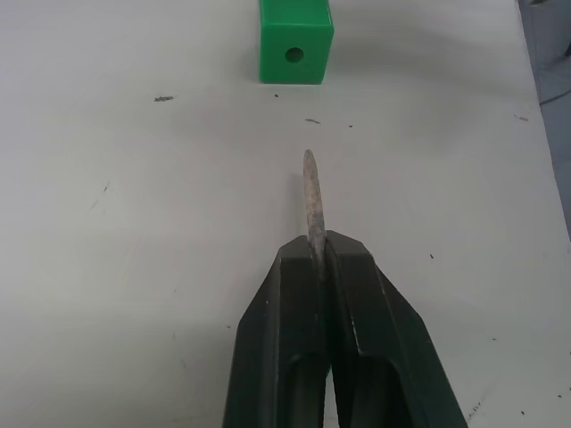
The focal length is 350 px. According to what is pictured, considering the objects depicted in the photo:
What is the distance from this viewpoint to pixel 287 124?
0.141 m

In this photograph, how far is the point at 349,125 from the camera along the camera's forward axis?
0.470 feet

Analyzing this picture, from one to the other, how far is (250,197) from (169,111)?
0.052 meters

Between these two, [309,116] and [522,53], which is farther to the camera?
[522,53]

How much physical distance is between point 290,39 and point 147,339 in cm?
11.7

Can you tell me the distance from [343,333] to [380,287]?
0.46 inches

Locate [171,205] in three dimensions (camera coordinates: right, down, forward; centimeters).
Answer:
(-3.8, -0.2, 11.9)

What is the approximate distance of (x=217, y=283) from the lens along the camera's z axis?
10.7 centimetres

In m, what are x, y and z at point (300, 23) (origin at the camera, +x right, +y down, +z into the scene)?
(0.006, -0.071, 0.132)

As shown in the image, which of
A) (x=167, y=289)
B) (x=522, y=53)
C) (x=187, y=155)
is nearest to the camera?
(x=167, y=289)

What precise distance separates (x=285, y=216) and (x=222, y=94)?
0.206ft

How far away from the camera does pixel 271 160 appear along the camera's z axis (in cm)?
13.1

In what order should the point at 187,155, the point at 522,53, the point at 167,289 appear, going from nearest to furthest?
the point at 167,289, the point at 187,155, the point at 522,53

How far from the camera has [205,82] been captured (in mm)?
149

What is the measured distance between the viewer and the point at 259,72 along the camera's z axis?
0.154 metres

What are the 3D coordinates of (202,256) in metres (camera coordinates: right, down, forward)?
(-0.026, 0.014, 0.111)

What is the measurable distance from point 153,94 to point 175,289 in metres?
0.083

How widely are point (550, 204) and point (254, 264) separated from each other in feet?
0.385

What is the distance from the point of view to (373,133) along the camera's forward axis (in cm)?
14.2

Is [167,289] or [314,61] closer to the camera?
[167,289]

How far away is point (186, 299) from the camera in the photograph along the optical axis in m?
0.104

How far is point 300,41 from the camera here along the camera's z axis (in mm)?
137

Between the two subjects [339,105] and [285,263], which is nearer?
[285,263]
